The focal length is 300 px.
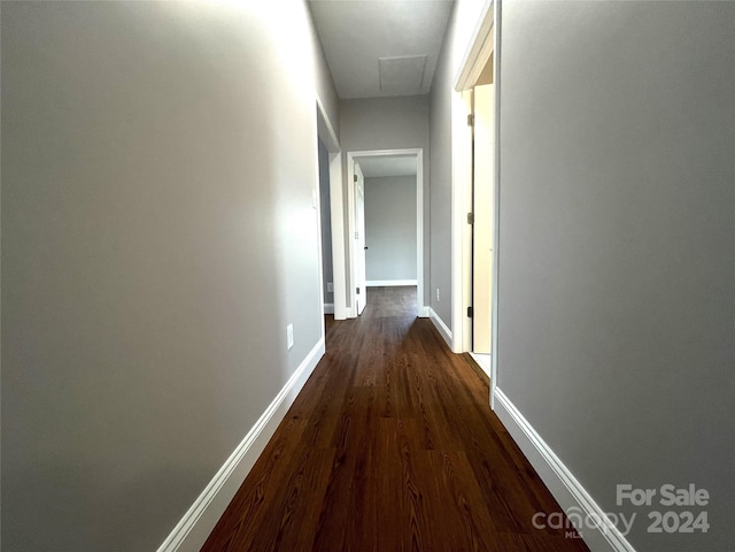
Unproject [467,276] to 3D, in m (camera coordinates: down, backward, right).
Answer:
(0.00, -2.24, 0.75)

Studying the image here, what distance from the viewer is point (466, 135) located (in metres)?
2.17

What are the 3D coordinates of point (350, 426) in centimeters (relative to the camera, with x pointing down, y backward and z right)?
(67, -135, -7)

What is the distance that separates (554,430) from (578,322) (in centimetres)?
38

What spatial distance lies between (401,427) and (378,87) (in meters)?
3.25

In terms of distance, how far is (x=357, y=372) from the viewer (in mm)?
1979

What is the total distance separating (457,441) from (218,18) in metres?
1.73

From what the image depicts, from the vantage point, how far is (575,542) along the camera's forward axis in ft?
2.63

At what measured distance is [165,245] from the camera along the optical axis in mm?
701

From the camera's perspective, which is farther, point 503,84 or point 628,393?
point 503,84

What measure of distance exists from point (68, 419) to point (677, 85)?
118 cm

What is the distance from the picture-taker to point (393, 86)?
318 centimetres

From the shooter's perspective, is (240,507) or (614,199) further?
(240,507)

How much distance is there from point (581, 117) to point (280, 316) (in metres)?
1.33

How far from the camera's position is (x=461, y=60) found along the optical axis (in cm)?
193

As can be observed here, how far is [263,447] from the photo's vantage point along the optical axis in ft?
3.92

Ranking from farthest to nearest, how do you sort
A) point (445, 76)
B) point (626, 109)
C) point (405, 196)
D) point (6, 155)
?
point (405, 196), point (445, 76), point (626, 109), point (6, 155)

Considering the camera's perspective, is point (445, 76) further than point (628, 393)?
Yes

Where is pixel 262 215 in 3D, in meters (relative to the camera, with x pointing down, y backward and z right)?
(-0.25, -1.25, -0.44)

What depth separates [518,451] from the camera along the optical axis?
3.79 feet

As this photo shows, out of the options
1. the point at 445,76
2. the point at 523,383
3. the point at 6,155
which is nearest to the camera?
the point at 6,155

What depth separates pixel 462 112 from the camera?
2.19 m

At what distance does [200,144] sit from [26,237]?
531 mm
